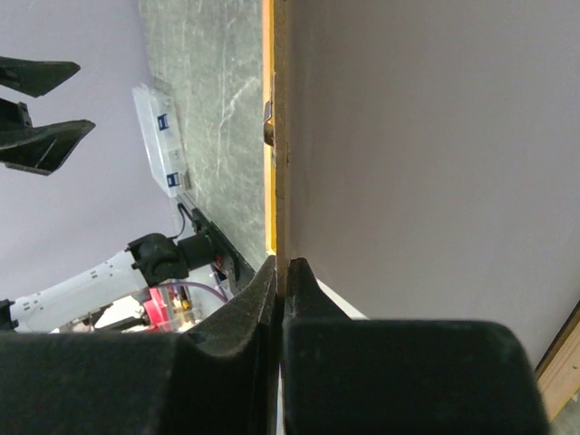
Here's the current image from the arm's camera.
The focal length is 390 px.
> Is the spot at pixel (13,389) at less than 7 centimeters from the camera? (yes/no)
yes
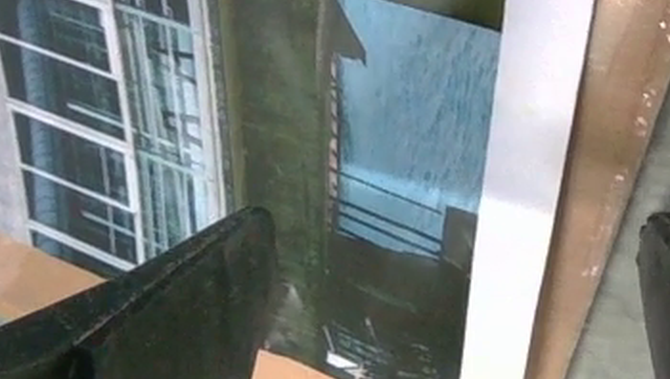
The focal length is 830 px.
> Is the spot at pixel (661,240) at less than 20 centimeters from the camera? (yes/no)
yes
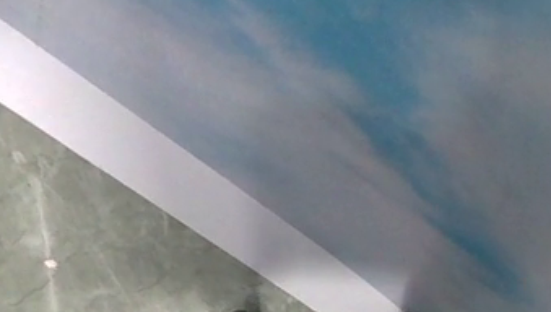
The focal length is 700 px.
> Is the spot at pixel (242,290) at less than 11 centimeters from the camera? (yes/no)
no
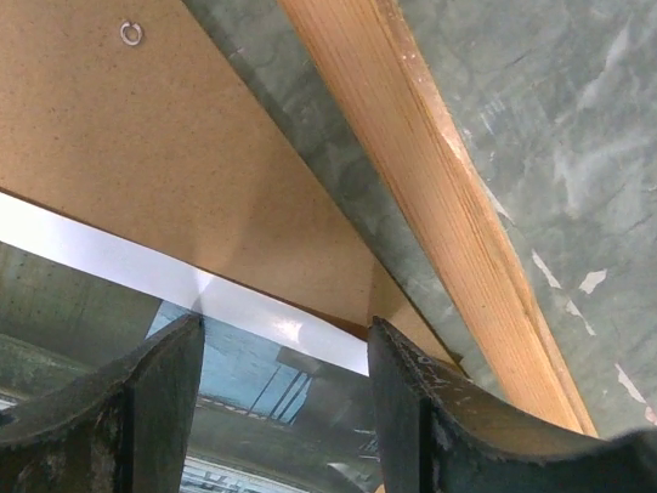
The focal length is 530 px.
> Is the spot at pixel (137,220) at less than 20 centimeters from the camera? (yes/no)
yes
